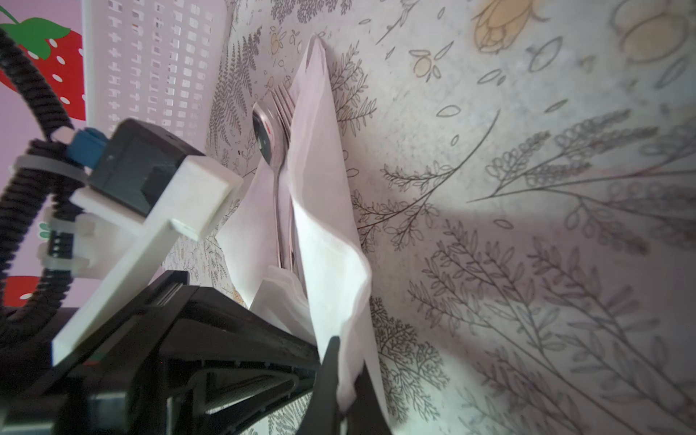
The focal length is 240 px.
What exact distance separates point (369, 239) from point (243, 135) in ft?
0.58

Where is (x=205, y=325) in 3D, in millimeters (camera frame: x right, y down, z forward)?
(-68, 52, 118)

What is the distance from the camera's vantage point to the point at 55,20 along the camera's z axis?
0.51m

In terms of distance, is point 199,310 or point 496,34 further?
point 199,310

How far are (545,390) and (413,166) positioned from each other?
3.28 inches

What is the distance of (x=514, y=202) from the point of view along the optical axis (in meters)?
0.08

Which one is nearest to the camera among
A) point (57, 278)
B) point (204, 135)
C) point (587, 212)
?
point (587, 212)

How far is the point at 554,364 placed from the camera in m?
0.07

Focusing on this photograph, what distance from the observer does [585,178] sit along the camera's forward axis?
69 mm

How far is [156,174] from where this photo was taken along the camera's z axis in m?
0.10

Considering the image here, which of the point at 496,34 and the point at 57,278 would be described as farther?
the point at 57,278

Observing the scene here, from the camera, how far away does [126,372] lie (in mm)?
86

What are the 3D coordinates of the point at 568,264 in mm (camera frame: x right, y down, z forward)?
(66, 14, 71)

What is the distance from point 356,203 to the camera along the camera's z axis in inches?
5.16

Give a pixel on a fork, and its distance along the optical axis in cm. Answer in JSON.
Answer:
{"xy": [284, 101], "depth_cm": 18.0}

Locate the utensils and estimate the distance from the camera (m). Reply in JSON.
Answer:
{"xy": [280, 222], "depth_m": 0.187}

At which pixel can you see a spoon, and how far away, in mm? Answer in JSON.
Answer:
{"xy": [265, 139], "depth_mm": 176}

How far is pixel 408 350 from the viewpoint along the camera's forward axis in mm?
109

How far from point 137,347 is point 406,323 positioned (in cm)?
11.1

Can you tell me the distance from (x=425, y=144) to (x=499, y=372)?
8.3 cm
